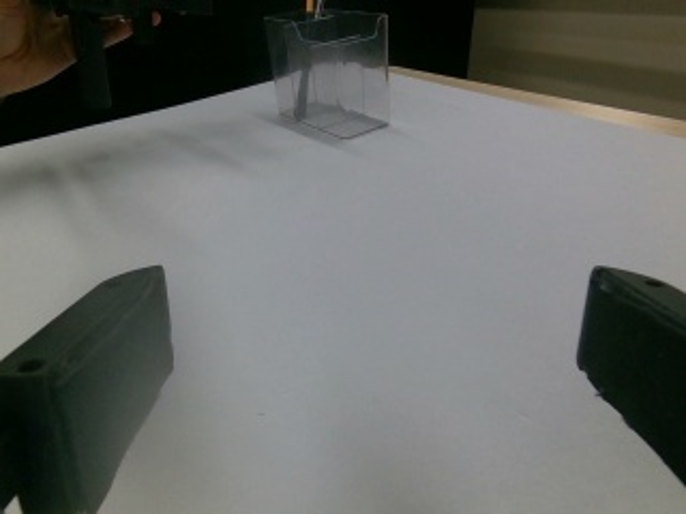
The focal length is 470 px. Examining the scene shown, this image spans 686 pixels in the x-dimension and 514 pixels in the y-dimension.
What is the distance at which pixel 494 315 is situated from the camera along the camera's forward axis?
0.747 ft

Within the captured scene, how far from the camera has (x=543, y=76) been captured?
148.9 cm

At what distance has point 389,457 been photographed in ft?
0.560

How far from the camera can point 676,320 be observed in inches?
2.84

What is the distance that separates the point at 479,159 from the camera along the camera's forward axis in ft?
1.244

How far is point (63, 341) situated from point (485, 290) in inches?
8.40

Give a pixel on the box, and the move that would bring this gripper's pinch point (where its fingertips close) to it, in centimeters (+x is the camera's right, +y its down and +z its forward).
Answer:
(331, 71), offset (-1.7, -16.9, 29.5)

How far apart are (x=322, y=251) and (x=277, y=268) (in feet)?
0.099

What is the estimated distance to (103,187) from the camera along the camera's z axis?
399 mm

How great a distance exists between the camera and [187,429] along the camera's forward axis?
0.618ft

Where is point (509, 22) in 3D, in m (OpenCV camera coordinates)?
(0.529, -0.749, 1.486)

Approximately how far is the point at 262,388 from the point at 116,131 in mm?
441

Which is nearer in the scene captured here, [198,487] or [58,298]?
[198,487]

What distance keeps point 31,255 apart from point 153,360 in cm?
29.6

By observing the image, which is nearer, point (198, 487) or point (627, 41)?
point (198, 487)

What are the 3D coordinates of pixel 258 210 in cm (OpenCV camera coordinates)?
(-6.2, -3.3, 33.8)

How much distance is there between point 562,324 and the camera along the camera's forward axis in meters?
0.218

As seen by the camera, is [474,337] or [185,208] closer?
[474,337]
